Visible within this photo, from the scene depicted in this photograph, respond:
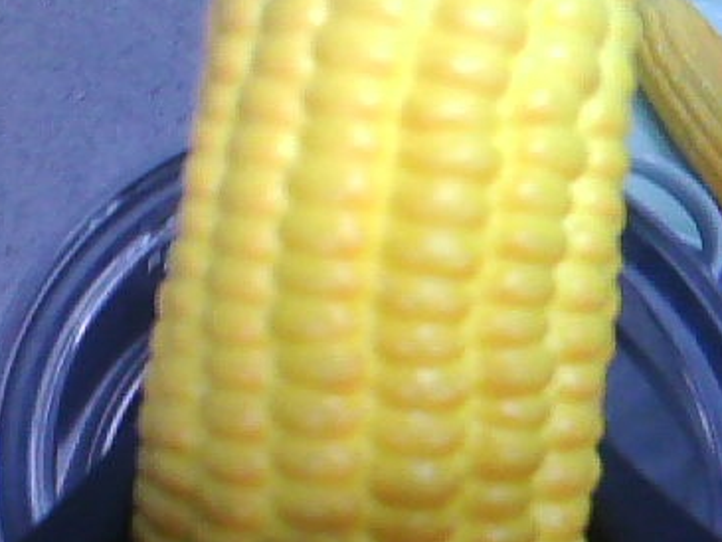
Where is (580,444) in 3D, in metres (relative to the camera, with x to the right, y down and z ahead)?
(0.021, 0.017, 0.095)

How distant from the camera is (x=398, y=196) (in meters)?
0.085

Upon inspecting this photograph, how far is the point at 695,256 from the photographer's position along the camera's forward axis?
1.085ft

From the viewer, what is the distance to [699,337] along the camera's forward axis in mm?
324

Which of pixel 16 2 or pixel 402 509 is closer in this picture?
pixel 402 509

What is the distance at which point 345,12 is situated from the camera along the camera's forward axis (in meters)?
0.085

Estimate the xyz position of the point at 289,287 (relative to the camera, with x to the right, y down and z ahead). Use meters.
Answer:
(-0.006, 0.001, 0.086)

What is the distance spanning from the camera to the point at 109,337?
0.314m

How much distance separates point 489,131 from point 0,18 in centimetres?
47.7

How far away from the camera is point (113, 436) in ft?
1.053

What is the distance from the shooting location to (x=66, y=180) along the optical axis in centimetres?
45.9

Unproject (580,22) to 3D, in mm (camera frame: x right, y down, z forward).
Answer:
(20, -23, 89)

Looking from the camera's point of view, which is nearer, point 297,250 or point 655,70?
point 297,250

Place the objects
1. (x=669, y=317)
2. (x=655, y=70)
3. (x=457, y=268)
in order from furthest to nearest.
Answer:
(x=655, y=70) → (x=669, y=317) → (x=457, y=268)

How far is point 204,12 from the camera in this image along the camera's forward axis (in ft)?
1.721

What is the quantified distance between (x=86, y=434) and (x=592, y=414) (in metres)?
0.239

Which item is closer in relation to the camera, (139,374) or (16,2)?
(139,374)

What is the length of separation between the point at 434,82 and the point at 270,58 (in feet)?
0.050

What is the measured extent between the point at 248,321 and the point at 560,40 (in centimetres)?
3.8

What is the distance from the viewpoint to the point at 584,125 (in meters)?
0.091

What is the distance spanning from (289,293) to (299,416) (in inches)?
0.42

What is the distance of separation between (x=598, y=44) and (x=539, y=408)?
35 mm

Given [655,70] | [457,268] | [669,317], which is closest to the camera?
[457,268]
